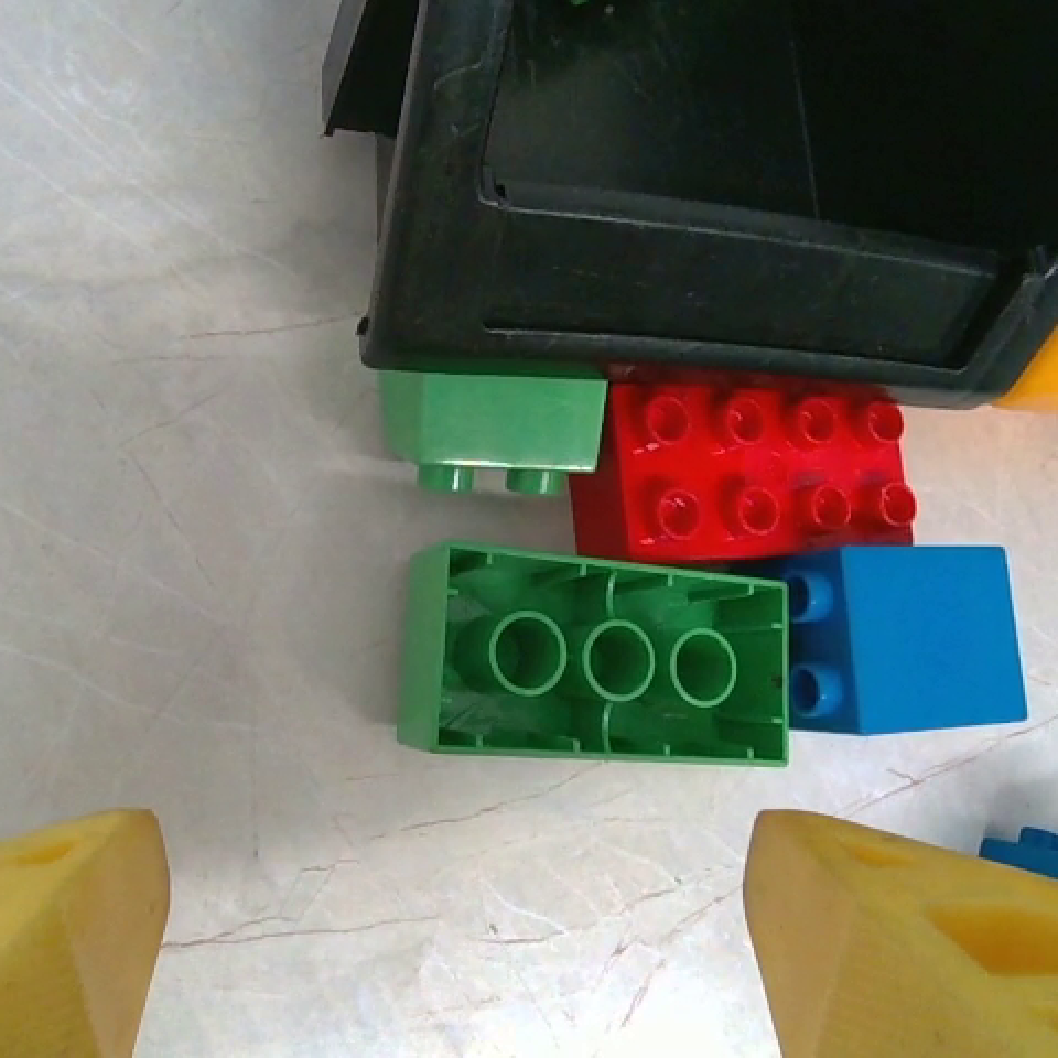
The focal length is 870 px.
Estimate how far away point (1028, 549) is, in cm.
20.3
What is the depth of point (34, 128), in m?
0.142
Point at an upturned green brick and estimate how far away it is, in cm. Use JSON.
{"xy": [596, 657], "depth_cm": 14.7}
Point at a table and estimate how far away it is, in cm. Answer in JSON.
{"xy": [25, 441], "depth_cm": 13.5}
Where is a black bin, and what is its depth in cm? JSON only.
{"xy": [684, 287], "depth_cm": 12.7}
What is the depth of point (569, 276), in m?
0.120
